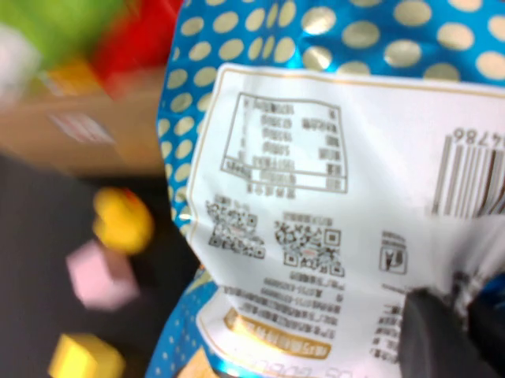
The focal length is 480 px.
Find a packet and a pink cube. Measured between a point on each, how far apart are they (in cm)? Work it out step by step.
Packet: at (398, 190), depth ≈ 10.8 cm
Pink cube: at (102, 277), depth ≈ 43.7 cm
Gap in the image plane ≈ 18.3 cm
Depth gap = 43.7 - 10.8 = 32.9 cm
Total distance = √(gap in the image plane² + depth gap²) = √(18.3² + 32.9²) = 37.6 cm
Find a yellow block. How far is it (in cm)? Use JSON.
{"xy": [83, 356], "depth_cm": 42.9}
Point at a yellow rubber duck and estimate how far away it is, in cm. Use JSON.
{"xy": [123, 226], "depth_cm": 43.7}
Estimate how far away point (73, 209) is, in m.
0.52
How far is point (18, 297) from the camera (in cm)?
51.8
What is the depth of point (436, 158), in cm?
10.5
